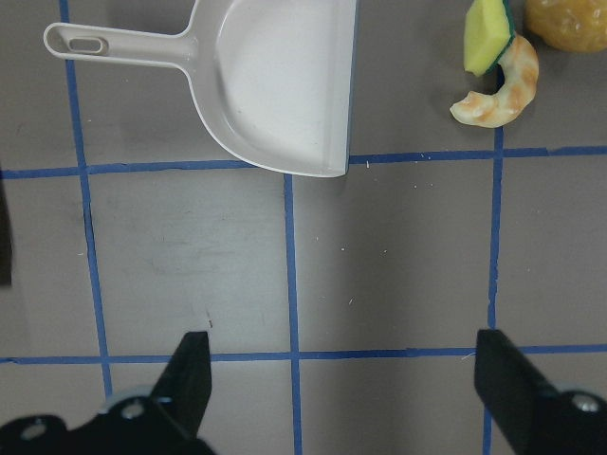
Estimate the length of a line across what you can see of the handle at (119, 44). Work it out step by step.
True size: about 3.3 cm
Endpoints: (118, 62), (121, 29)
Size in pixels = sqrt((121 - 118)^2 + (62 - 29)^2) = 33 px
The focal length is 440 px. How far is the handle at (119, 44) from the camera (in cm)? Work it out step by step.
Depth = focal length * true size / size in pixels = 440 * 3.3 / 33 = 44.0 cm
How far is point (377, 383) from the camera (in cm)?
55.7
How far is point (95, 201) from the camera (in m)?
0.529
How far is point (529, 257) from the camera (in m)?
0.523
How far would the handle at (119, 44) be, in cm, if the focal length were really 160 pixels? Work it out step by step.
Depth = focal length * true size / size in pixels = 160 * 3.3 / 33 = 16.0 cm
